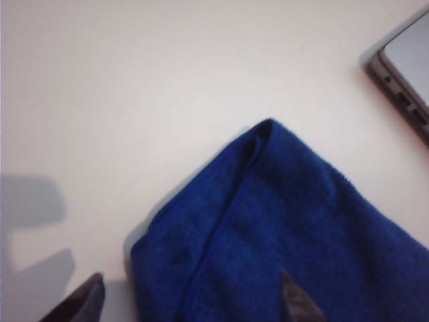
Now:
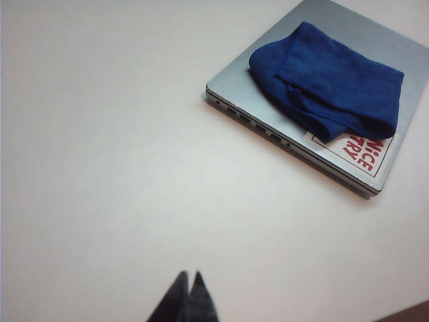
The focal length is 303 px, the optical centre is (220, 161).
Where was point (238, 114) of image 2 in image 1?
[413, 107]
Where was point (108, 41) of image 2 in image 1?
out of view
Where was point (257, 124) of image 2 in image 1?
out of view
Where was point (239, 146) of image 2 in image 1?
[399, 155]
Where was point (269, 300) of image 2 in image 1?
out of view
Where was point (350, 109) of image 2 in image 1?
out of view
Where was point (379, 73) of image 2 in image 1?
out of view
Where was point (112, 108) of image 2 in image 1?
[237, 40]
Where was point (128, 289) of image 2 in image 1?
out of view
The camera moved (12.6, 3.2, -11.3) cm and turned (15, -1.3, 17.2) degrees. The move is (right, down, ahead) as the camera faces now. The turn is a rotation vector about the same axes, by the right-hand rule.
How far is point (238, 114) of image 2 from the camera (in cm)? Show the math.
Match in image 1: (413, 107)
Lens distortion: small
Without the rotation = (413, 107) rotated by (-15, 1.3, -17.2) degrees = (403, 131)
Shift in x = 403 - 238 = 165 px
Pixels from centre = 403 - 220 = 183 px
Depth = (focal length · move right - pixels from centre · move ahead) / shift = (303 · 12.6 - 183 · (-11.3)) / 165 = (3817.8 - (-2067.9)) / 165 = 5885.7 / 165 = 35.7 cm
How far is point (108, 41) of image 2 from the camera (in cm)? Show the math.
Match in image 1: out of view, so can't triangulate
Depth ≈ 42.5 cm
